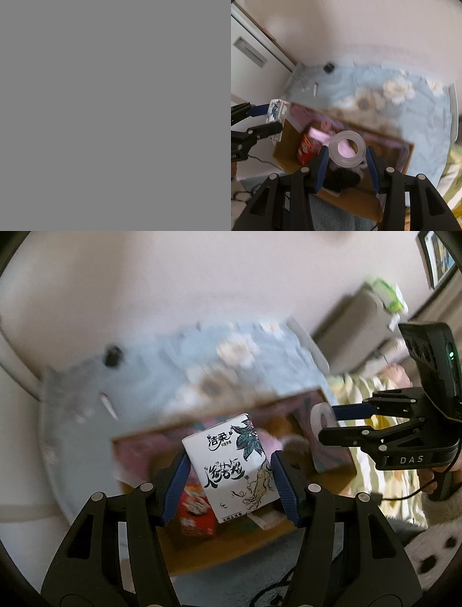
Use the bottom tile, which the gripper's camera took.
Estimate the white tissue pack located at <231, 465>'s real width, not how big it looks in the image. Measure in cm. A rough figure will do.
Approximately 5cm.

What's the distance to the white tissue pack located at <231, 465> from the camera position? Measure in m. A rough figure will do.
Approximately 0.11m.

